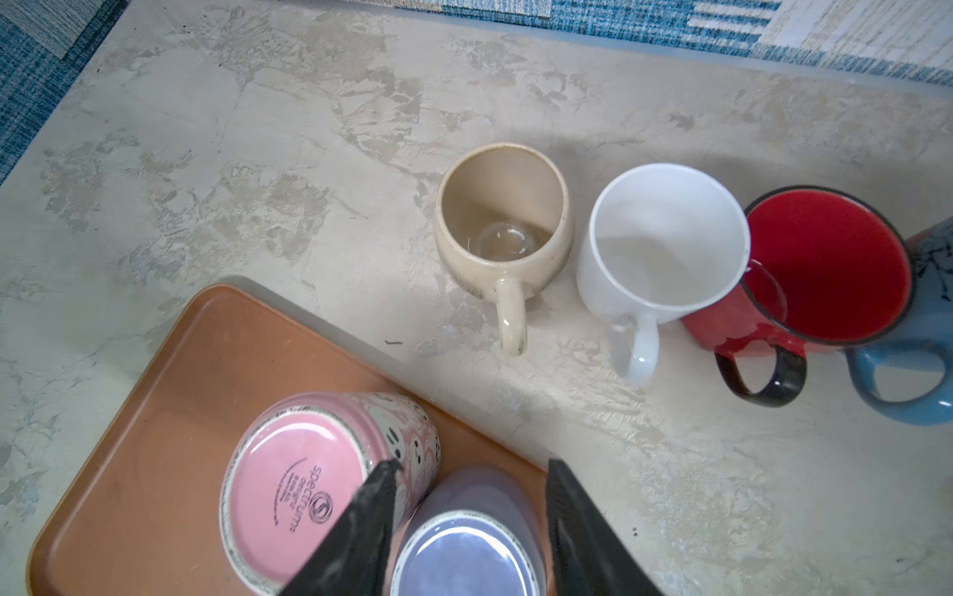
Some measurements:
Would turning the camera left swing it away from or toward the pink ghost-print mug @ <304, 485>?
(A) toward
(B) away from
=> A
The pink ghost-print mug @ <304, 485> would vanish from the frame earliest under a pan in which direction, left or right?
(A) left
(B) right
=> B
